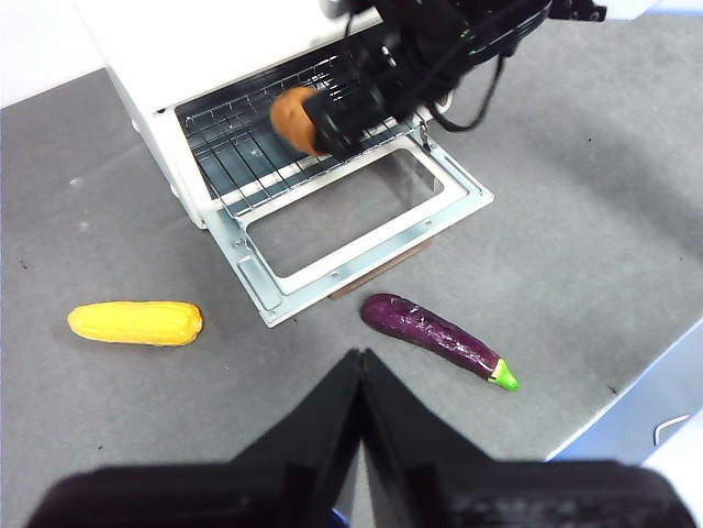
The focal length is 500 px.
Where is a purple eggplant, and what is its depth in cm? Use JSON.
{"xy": [391, 314], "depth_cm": 50.0}
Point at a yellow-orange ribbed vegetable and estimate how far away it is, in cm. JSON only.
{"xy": [162, 323], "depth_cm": 49.6}
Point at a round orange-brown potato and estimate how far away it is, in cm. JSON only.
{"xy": [291, 123], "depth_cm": 47.5}
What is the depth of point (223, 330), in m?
0.536
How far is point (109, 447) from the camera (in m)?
0.475
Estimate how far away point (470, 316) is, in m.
0.540
